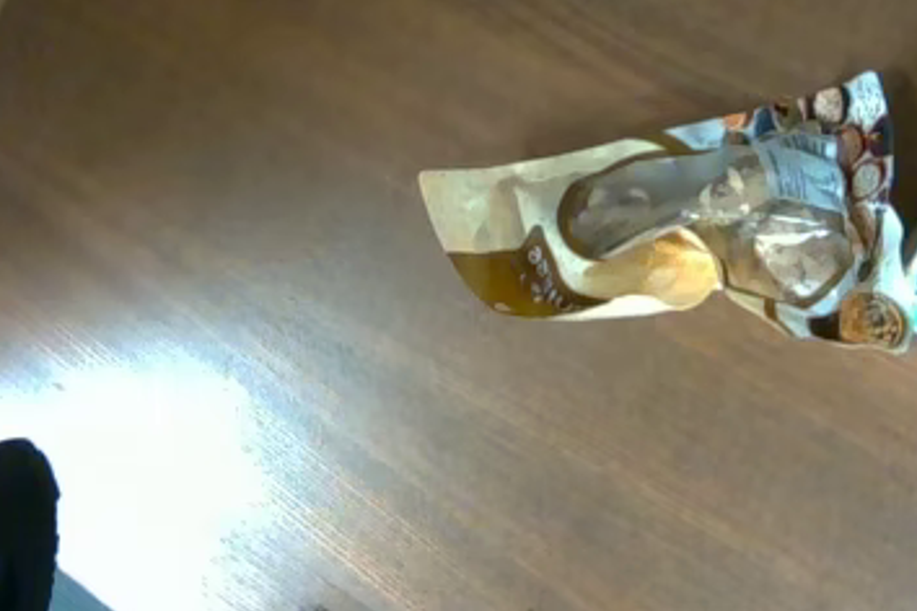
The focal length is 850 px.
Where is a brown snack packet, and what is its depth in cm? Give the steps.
Pixel: (734, 203)
Endpoints: (486, 300), (890, 210)
Size in pixels = √((890 - 486)² + (300 - 210)²) = 414 px
True size ≈ 17.9 cm
Distance = focal length × true size / size in pixels = 850 × 17.9 / 414 = 36.8 cm
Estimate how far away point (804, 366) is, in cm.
39.3
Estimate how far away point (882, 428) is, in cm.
38.1
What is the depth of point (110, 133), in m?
0.501
